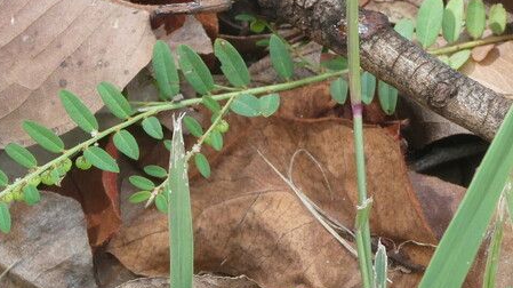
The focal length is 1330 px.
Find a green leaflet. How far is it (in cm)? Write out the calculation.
Pixel: (165, 70)
Endpoints: (158, 40), (171, 98)
Apparent span = sqrt((171 - 158)^2 + (98 - 40)^2) = 59 px
Actual span: about 1.3 cm
Depth = focal length * actual span / apparent span = 1330 * 1.3 / 59 = 29.3 cm
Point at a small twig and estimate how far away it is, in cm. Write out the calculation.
Pixel: (192, 6)
Endpoints: (144, 8), (234, 1)
Apparent span = sqrt((234 - 144)^2 + (8 - 1)^2) = 90 px
Actual span: about 2.0 cm
Depth = focal length * actual span / apparent span = 1330 * 2.0 / 90 = 29.6 cm
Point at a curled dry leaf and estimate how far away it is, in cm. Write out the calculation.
Pixel: (282, 220)
Endpoints: (113, 238), (417, 201)
Apparent span = sqrt((417 - 113)^2 + (238 - 201)^2) = 306 px
Actual span: about 6.8 cm
Depth = focal length * actual span / apparent span = 1330 * 6.8 / 306 = 29.6 cm
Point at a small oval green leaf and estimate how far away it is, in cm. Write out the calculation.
Pixel: (232, 63)
Endpoints: (216, 38), (245, 87)
Apparent span = sqrt((245 - 216)^2 + (87 - 38)^2) = 57 px
Actual span: about 1.3 cm
Depth = focal length * actual span / apparent span = 1330 * 1.3 / 57 = 30.3 cm
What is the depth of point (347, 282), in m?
0.286
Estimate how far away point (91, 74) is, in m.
0.292
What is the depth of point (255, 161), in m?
0.300
